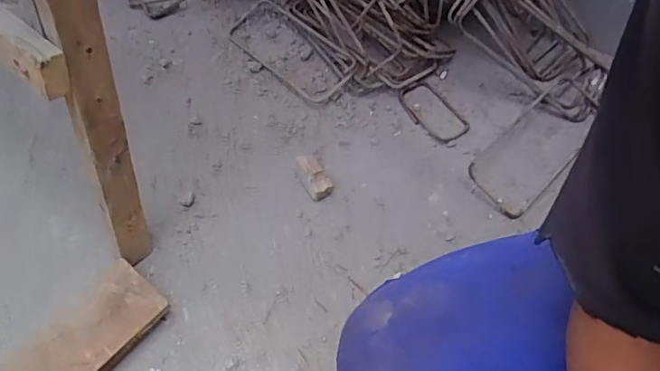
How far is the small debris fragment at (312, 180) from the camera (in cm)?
89.7
